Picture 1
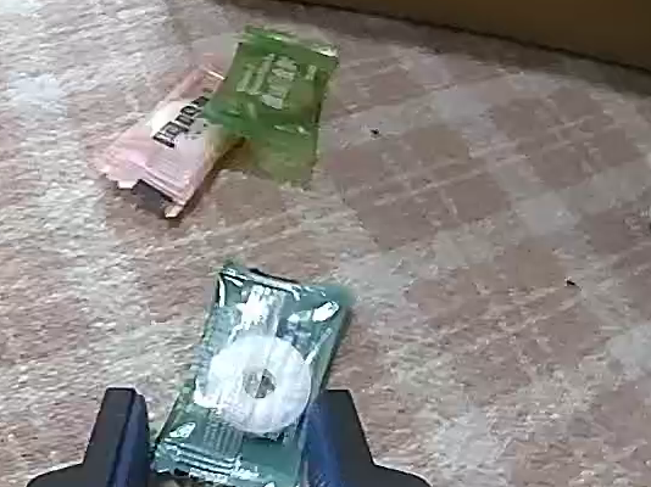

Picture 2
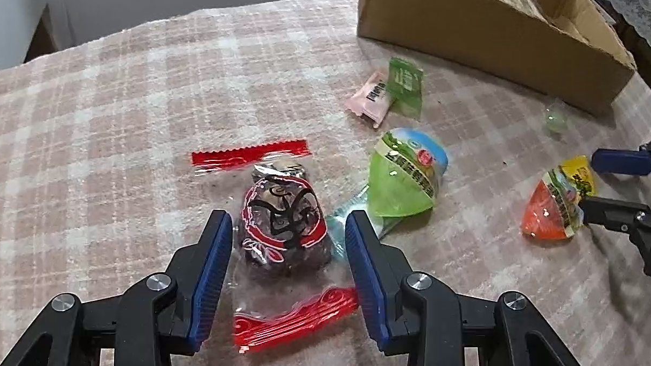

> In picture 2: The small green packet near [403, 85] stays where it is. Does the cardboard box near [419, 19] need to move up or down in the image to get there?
Down
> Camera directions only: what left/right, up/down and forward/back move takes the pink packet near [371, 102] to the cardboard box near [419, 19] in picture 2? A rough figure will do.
Right by 4 cm, up by 6 cm, forward by 2 cm
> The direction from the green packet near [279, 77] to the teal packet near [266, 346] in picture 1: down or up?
Down
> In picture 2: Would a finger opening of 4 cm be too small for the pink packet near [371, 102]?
No
